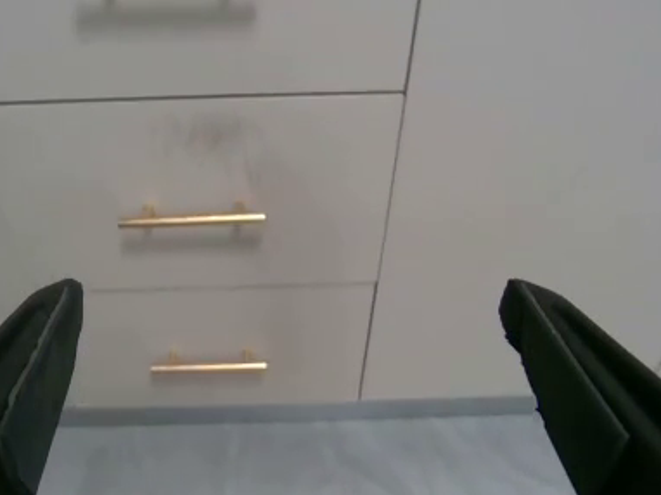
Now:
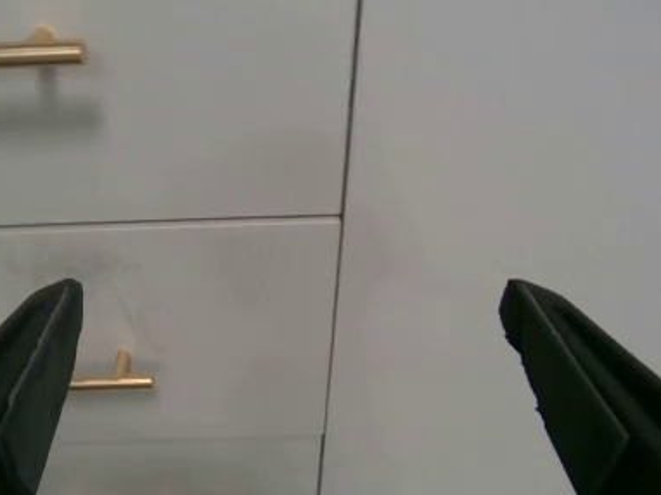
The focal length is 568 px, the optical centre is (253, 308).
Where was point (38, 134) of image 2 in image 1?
[216, 28]
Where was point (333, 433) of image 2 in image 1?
[380, 283]
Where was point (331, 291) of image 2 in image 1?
[389, 152]
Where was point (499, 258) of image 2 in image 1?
[503, 127]
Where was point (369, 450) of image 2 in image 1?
[406, 302]
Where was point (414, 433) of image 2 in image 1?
[440, 285]
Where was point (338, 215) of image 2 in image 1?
[402, 91]
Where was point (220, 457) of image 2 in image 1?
[294, 306]
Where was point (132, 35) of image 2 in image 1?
out of view
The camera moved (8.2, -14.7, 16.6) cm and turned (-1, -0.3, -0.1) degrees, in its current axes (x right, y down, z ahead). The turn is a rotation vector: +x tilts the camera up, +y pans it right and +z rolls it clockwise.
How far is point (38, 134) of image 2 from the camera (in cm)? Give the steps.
Match in image 1: (216, 28)
Lens distortion: small
Corrected for the turn = (216, 28) rotated by (1, 0.3, 0.1) degrees = (219, 16)
Disparity in x = 219 - 38 = 181 px
Pixels from centre = 219 - 253 = -34 px
Depth = (focal length * move right - pixels from centre * move ahead) / disparity = (568 * 8.2 - (-34) * 16.6) / 181 = (4657.6 - (-564.4)) / 181 = 5222 / 181 = 28.9 cm
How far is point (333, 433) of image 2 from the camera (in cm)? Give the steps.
Match in image 1: (380, 283)
Lens distortion: small
Corrected for the turn = (380, 283) rotated by (1, 0.3, 0.1) degrees = (383, 273)
Disparity in y = 273 - 433 = -160 px
Pixels from centre = 273 - 308 = -35 px
Depth = (focal length * move down - pixels from centre * move ahead) / disparity = (568 * (-14.7) - (-35) * 16.6) / (-160) = (-8349.6 - (-581)) / (-160) = -7768.6 / (-160) = 48.6 cm
